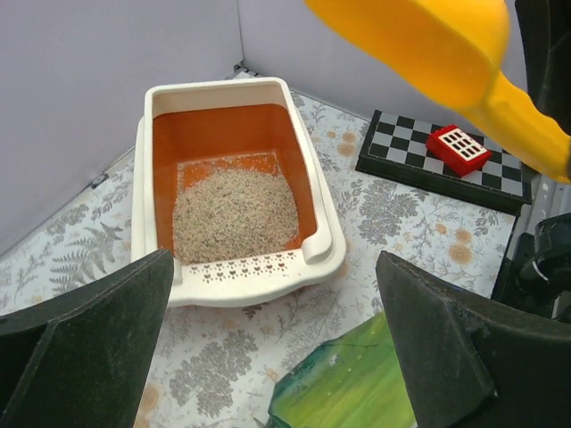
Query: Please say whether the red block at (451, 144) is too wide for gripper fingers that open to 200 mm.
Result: no
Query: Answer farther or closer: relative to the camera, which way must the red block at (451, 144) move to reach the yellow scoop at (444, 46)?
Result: closer
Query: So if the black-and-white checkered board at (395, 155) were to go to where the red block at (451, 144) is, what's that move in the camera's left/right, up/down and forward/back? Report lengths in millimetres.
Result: right by 96 mm, up by 16 mm and back by 28 mm
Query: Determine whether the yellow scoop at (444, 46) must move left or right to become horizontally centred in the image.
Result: left
